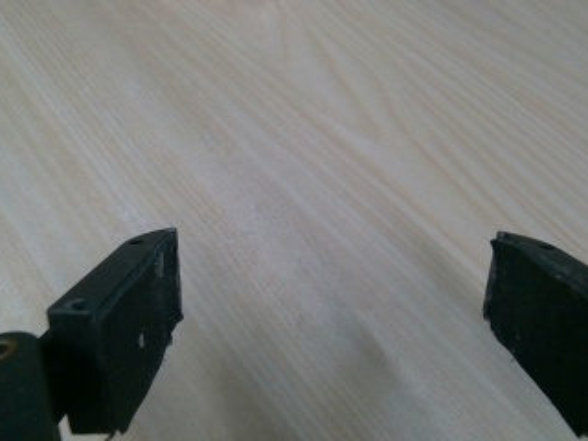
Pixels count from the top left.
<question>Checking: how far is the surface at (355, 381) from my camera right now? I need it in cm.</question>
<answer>12.3 centimetres.</answer>
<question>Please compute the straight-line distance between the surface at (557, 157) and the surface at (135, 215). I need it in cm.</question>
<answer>17.8 centimetres.</answer>
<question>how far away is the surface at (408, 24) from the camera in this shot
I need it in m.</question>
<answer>0.199 metres.</answer>
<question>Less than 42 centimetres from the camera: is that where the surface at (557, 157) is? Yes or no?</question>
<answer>Yes.</answer>
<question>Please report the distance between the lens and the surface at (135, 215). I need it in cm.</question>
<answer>13.5 centimetres.</answer>
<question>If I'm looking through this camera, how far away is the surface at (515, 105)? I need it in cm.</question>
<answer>18.6 centimetres.</answer>
